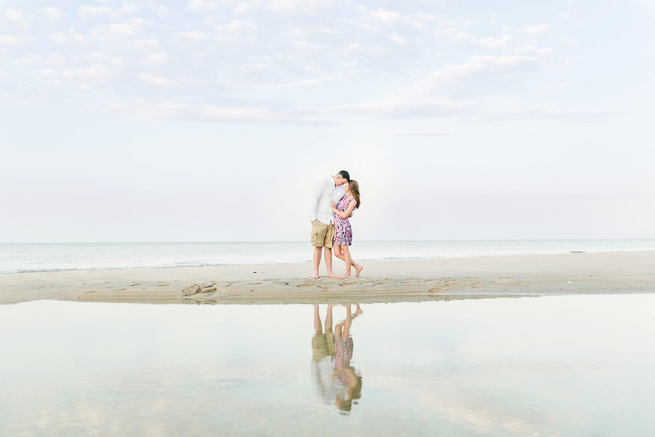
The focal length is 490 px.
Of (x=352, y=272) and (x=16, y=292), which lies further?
(x=352, y=272)

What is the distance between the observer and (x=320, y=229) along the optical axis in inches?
352

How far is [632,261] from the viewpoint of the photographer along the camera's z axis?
50.4 feet

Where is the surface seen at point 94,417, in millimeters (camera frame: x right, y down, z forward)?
(-1156, 988, 2439)

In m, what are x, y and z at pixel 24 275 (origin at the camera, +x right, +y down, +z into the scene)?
(-6.64, 1.26, 10.77)

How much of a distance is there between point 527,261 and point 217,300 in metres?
11.7

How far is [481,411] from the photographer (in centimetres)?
252

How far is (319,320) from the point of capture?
5.38 metres

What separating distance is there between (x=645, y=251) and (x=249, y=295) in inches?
978

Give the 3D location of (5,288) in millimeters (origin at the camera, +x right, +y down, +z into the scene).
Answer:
(-5362, 1172, 8172)

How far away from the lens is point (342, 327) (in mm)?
4922

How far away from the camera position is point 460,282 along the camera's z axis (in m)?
8.73

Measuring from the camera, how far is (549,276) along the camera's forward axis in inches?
396

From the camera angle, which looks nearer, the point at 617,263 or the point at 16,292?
the point at 16,292

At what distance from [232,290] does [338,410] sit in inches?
217

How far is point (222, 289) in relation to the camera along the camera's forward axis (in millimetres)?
7875

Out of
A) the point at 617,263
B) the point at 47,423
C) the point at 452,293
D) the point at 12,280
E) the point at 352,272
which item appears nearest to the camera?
the point at 47,423

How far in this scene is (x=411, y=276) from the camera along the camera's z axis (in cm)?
1003

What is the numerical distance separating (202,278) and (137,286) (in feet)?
5.49

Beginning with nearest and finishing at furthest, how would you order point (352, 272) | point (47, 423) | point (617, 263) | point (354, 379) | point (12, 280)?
point (47, 423)
point (354, 379)
point (12, 280)
point (352, 272)
point (617, 263)

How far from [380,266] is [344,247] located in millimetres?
4552

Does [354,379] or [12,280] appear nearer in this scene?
[354,379]

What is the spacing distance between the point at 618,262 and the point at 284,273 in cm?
1072
